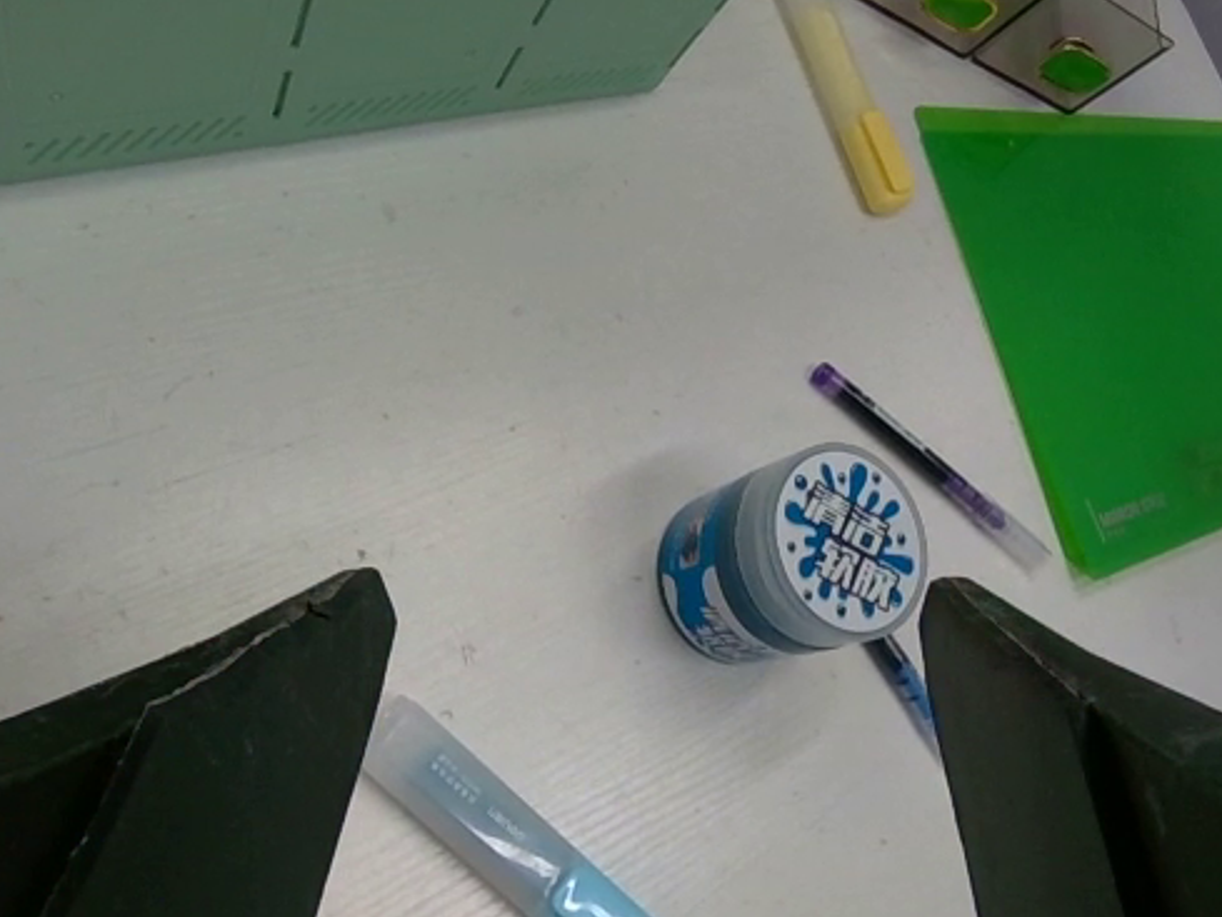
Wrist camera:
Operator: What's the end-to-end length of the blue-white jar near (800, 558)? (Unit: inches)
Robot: 3.6 in
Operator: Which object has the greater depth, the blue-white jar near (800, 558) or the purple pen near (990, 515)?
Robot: the purple pen
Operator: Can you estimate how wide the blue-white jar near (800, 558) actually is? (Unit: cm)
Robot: 5.9 cm
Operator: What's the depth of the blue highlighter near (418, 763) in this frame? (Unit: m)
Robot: 0.286 m
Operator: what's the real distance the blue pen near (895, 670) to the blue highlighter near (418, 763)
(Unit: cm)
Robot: 19.0 cm
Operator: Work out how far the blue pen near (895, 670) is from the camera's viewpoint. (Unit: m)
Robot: 0.387 m
